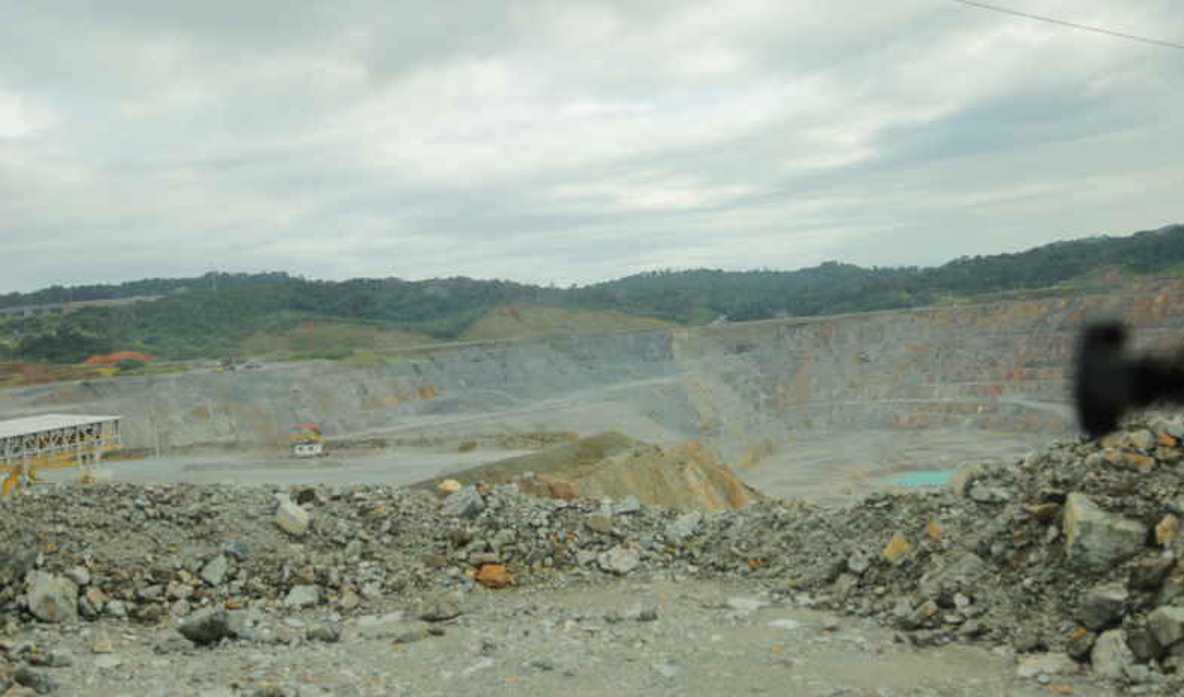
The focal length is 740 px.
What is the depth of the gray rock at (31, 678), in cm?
606.2
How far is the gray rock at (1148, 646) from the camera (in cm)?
616.4
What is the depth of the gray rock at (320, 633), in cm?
798.0
